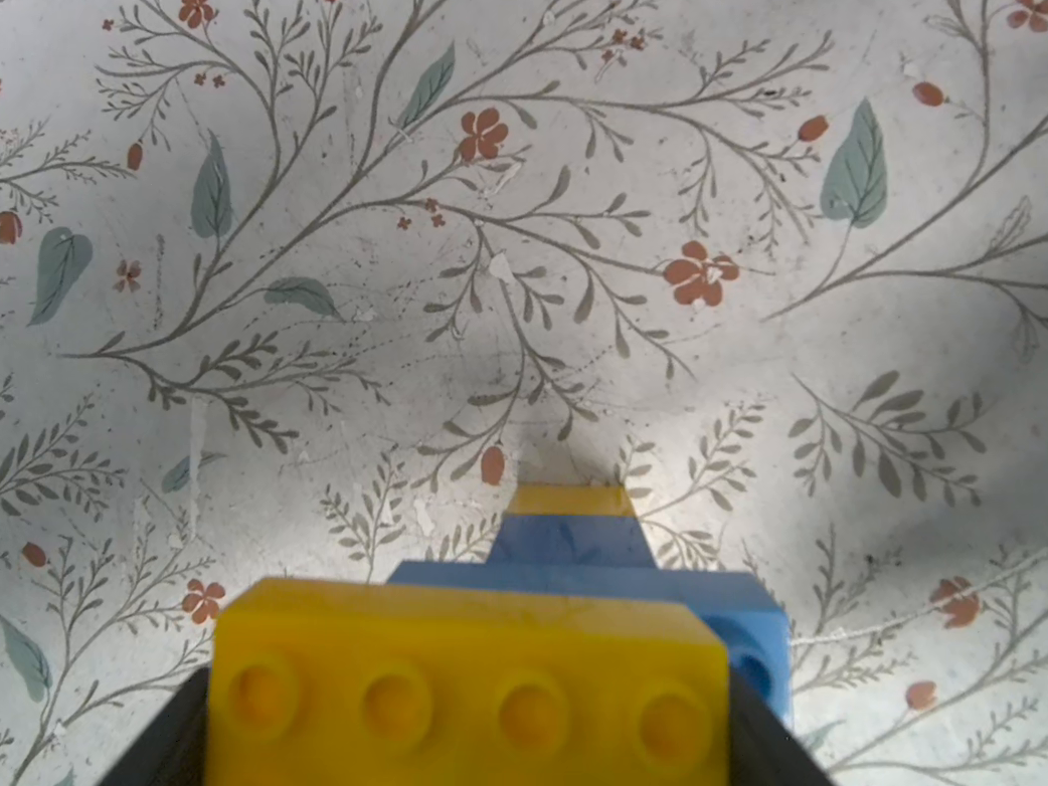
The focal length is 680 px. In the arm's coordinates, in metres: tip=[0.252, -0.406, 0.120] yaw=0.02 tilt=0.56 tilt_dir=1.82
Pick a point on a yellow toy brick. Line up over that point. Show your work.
Yellow toy brick: at (470, 752)
Where the gripper would land: (453, 697)
Error right in the picture ≈ 0.005 m
Error up in the picture ≈ 0.002 m
Picture right, in the arm's axes = (cos(yaw), sin(yaw)) = (cos(0.02), sin(0.02)) = (1.000, 0.020)
Picture up, in the arm's axes = (-sin(yaw), cos(yaw)) = (-0.020, 1.000)
Move = error right × picture right + error up × picture up = 0.005 × (1.000, 0.020) + 0.002 × (-0.020, 1.000) = (0.005, 0.002) m
Goal = tip + move = (0.252, -0.406) + (0.005, 0.002) = (0.257, -0.404) m
Length of the move = √(0.005² + 0.002²) = 0.005 m
Already lined up (within 0.02 m)? 0.005 < 0.02, so yes
